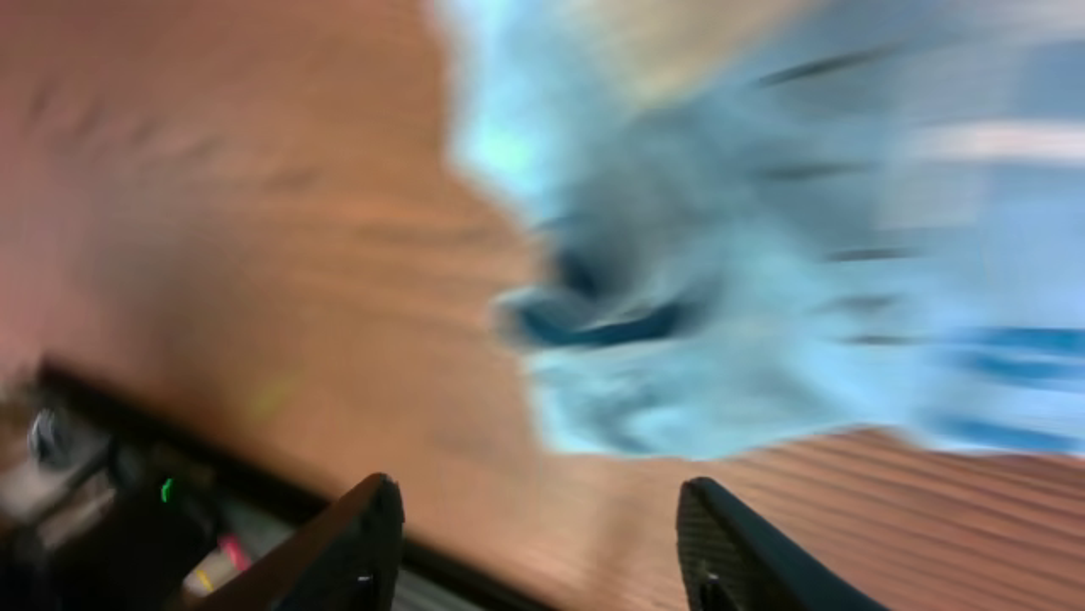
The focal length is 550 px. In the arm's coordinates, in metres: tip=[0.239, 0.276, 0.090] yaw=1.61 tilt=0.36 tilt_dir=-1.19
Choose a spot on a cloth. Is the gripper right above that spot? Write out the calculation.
Cloth: at (807, 226)
Where the gripper would land: (645, 261)
Error right in the picture ≈ 0.044 m
Error up in the picture ≈ 0.019 m
Picture right, in the arm's axes = (cos(yaw), sin(yaw)) = (cos(1.61), sin(1.61)) = (-0.039, 0.999)
Picture up, in the arm's axes = (-sin(yaw), cos(yaw)) = (-0.999, -0.039)
Move = error right · picture right + error up · picture up = 0.044 · (-0.039, 0.999) + 0.019 · (-0.999, -0.039) = (-0.021, 0.043) m
Target = tip + move = (0.239, 0.276) + (-0.021, 0.043) = (0.218, 0.319) m
Distance to move = √((-0.021)² + 0.043²) = 0.048 m
Lined up (within 0.02 m)? 0.048 ≥ 0.02, so no
